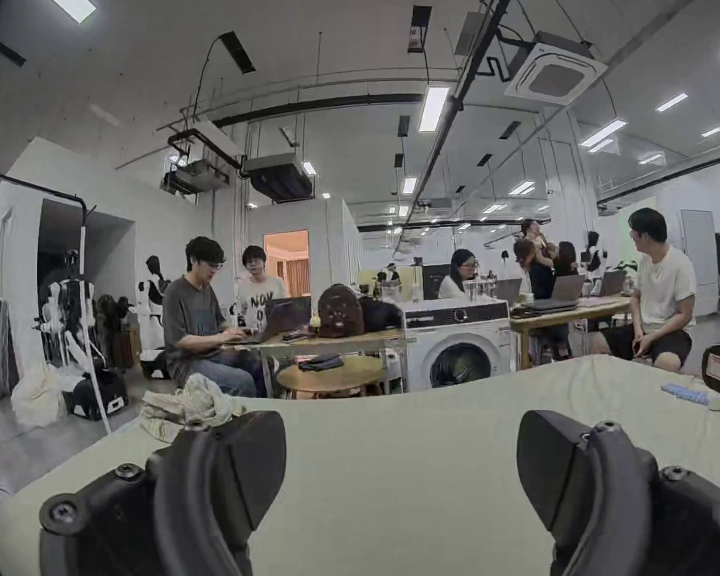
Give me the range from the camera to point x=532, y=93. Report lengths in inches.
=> About 97.8 inches from the camera.
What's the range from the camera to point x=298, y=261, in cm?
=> Somewhere near 641.2 centimetres.
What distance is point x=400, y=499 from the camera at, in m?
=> Point x=400, y=499 sits about 0.439 metres away.
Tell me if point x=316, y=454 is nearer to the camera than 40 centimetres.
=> Nope
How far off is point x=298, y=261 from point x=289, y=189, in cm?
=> Around 165.6 centimetres, point to point.
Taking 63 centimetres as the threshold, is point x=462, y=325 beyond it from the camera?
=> Yep
